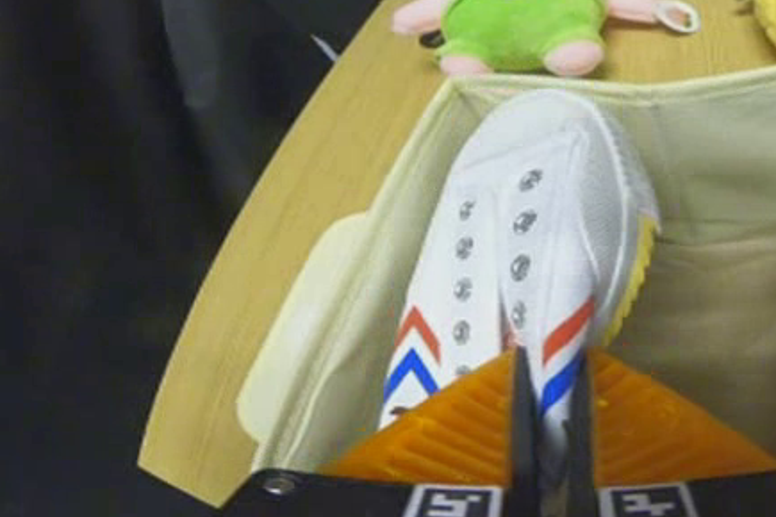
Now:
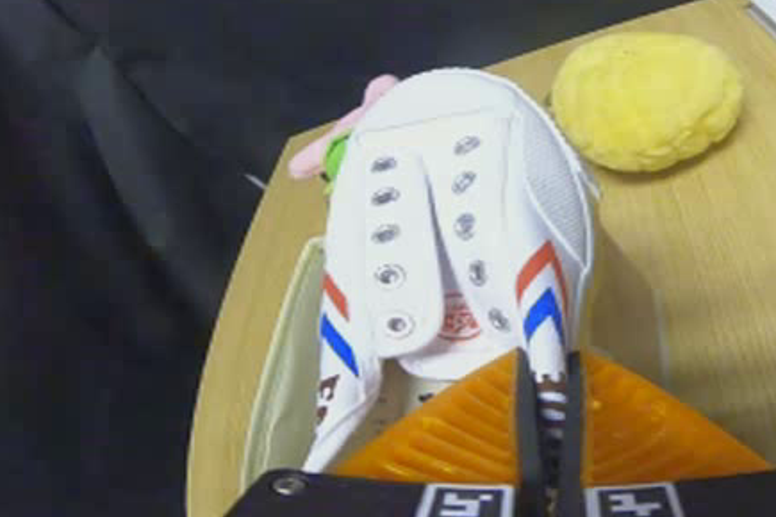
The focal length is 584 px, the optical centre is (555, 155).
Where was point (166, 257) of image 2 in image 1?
[203, 118]
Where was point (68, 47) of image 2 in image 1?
out of view
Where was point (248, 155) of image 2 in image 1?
[327, 21]
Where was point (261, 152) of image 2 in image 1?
[343, 17]
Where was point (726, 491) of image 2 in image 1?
on the gripper
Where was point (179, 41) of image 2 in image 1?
out of view
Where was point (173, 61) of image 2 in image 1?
out of view
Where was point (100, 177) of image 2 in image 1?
[163, 15]
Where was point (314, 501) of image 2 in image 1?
on the gripper
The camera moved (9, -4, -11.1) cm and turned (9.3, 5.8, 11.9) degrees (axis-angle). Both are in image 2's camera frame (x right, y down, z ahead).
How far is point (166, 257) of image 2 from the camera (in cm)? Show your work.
Match in image 1: (203, 118)
Lens distortion: too large to triangulate
Estimated depth ≈ 91.2 cm
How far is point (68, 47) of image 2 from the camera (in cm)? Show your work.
Match in image 1: out of view, so can't triangulate
Estimated depth ≈ 76.4 cm
